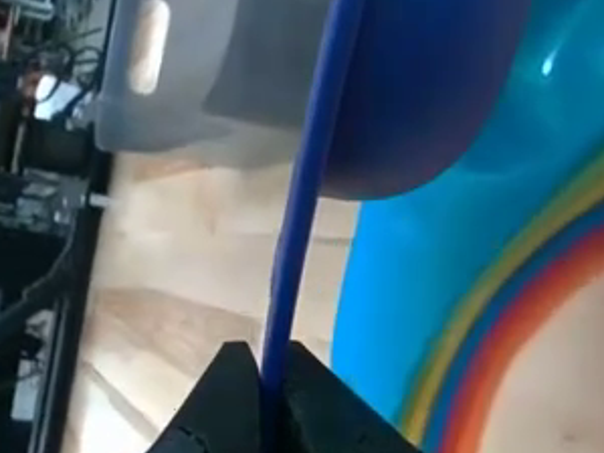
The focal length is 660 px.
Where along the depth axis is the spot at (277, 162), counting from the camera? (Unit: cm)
It's 35.1 cm away.
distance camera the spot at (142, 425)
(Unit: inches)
Looks like 18.0 in.
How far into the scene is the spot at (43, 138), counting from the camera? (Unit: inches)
Approximately 26.4 in.
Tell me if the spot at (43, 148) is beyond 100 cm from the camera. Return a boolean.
False
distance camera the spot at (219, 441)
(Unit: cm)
About 6.8 cm.
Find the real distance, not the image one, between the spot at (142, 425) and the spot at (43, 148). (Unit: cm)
Close to 35.3 cm.
